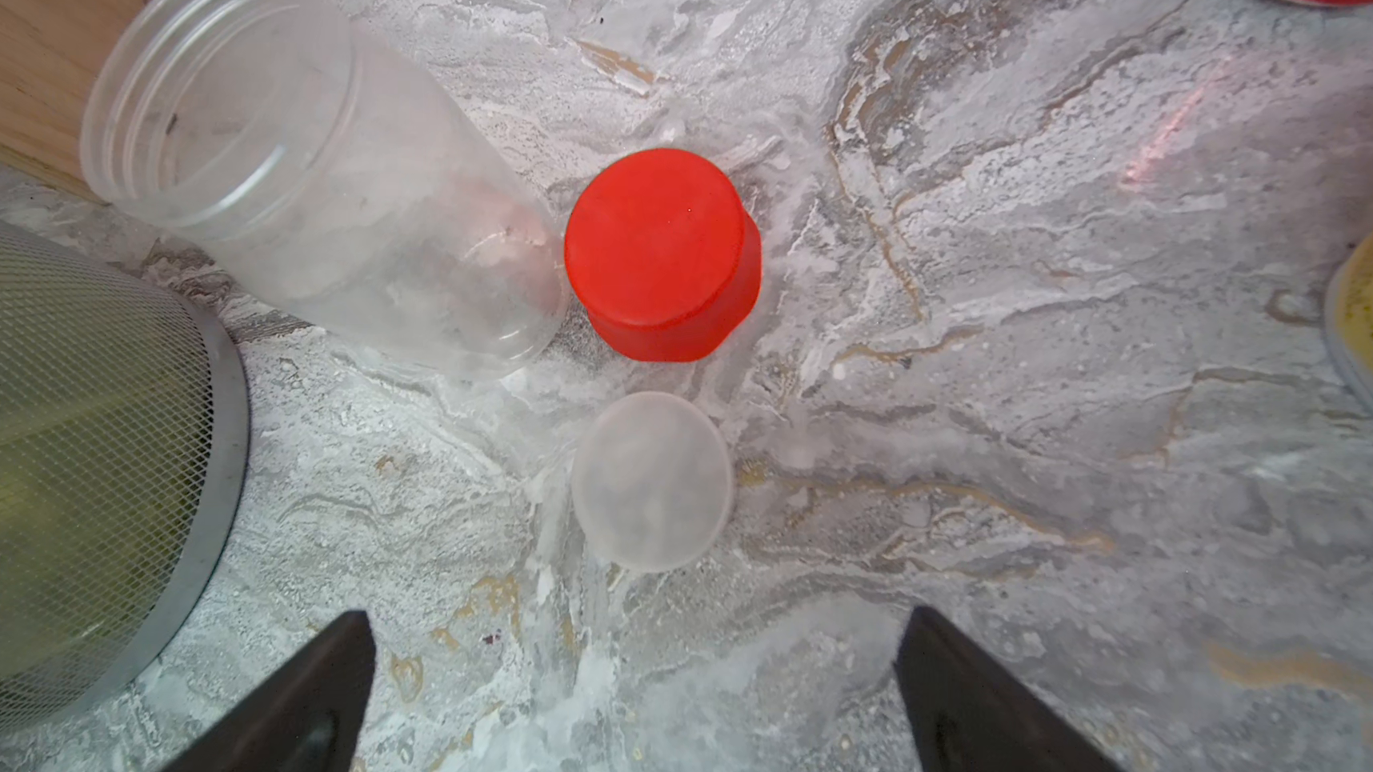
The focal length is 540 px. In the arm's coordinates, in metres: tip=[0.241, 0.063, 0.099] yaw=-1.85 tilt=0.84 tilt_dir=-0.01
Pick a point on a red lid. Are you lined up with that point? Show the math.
Red lid: pixel (662, 241)
Where the gripper would land if lowered straight down: (709, 595)
Gap right in the picture: about -0.006 m
Gap up in the picture: about 0.105 m
Picture right, in the arm's axes = (cos(yaw), sin(yaw)) = (cos(-1.85), sin(-1.85)) = (-0.276, -0.961)
Picture up, in the arm's axes = (-sin(yaw), cos(yaw)) = (0.961, -0.276)
Move = gap right * picture right + gap up * picture up = -0.006 * (-0.276, -0.961) + 0.105 * (0.961, -0.276) = (0.103, -0.023) m
Goal = tip + move = (0.241, 0.063) + (0.103, -0.023) = (0.344, 0.040) m
Distance to move = sqrt(0.103^2 + (-0.023)^2) = 0.106 m
Lined up (within 0.02 m)? 0.106 >= 0.02, so no
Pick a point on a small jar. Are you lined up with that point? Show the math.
Small jar: pixel (268, 134)
Where the gripper would land if lowered straight down: (709, 595)
Gap right in the picture: about -0.064 m
Gap up in the picture: about 0.086 m
Picture right, in the arm's axes = (cos(yaw), sin(yaw)) = (cos(-1.85), sin(-1.85)) = (-0.276, -0.961)
Picture up, in the arm's axes = (-sin(yaw), cos(yaw)) = (0.961, -0.276)
Move = gap right * picture right + gap up * picture up = -0.064 * (-0.276, -0.961) + 0.086 * (0.961, -0.276) = (0.100, 0.038) m
Goal = tip + move = (0.241, 0.063) + (0.100, 0.038) = (0.341, 0.101) m
Distance to move = sqrt(0.100^2 + 0.038^2) = 0.107 m
Lined up (within 0.02 m)? 0.107 >= 0.02, so no
